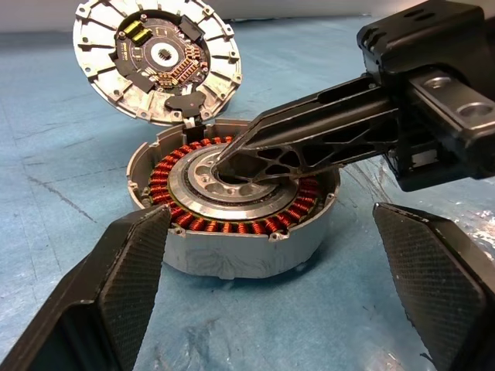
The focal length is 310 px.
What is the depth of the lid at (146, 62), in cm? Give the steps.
True span ≈ 9.0 cm
Edges: (78, 62), (240, 62)
Apparent span = 240 − 78 = 162 px
Distance = focal length × true span / apparent span = 310 × 9.0 / 162 = 17.2 cm
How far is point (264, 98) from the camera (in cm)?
28.5
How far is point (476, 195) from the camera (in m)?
0.186
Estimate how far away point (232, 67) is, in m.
0.185
